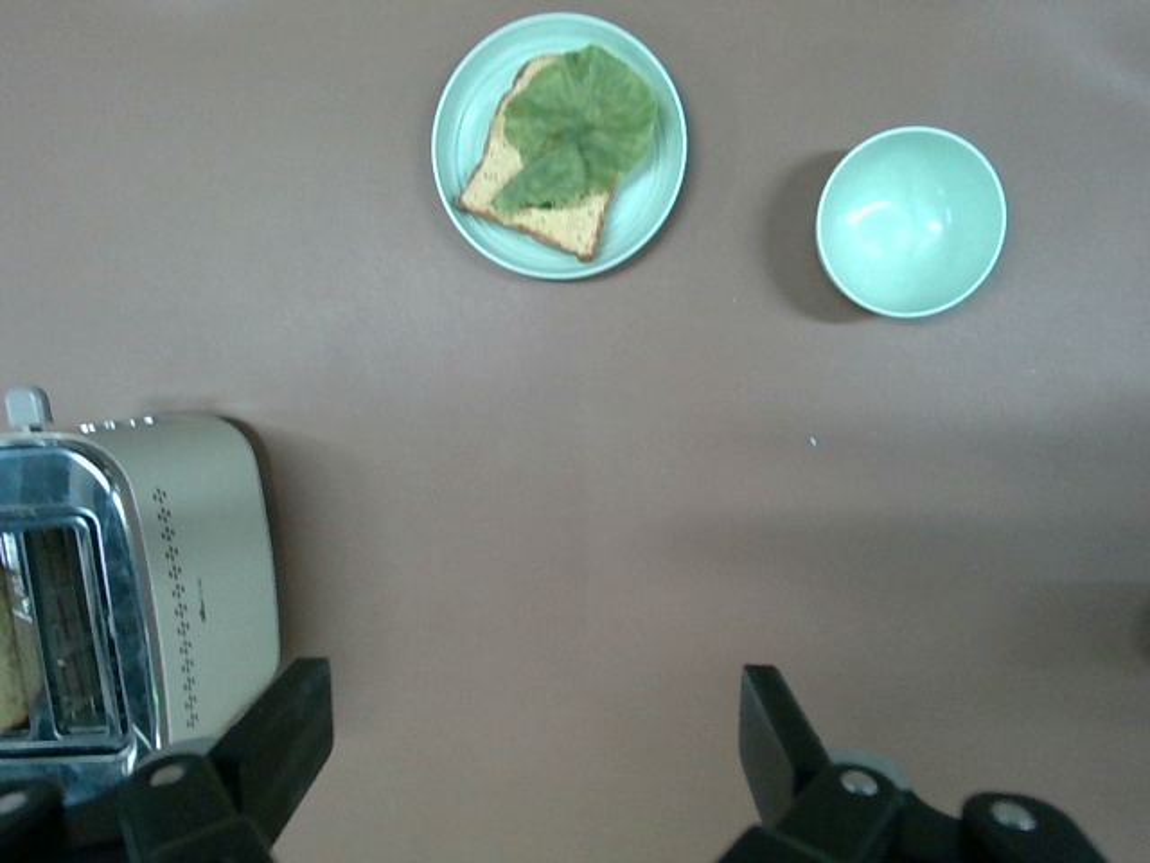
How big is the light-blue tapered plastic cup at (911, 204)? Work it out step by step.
True span ≈ 13.7 cm
Edges: (911, 126), (911, 317)
Apparent span = 317 − 126 = 191 px
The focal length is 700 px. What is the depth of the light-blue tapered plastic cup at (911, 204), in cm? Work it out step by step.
Depth = focal length × true span ÷ apparent span = 700 × 13.7 ÷ 191 = 50.2 cm
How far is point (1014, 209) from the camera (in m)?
0.545
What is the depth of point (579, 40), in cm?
54.2
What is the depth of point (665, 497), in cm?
58.6
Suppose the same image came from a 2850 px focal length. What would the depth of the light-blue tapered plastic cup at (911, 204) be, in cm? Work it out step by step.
Depth = focal length × true span ÷ apparent span = 2850 × 13.7 ÷ 191 = 204.4 cm
